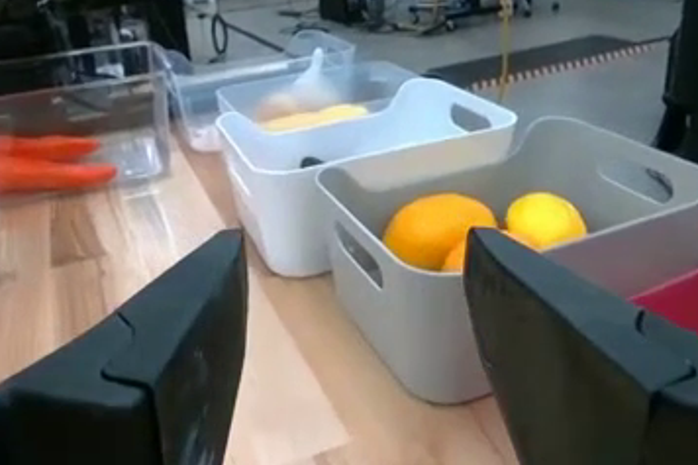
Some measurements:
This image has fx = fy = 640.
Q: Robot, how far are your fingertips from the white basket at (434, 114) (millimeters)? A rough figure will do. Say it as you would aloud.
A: Four hundred forty-five millimetres.
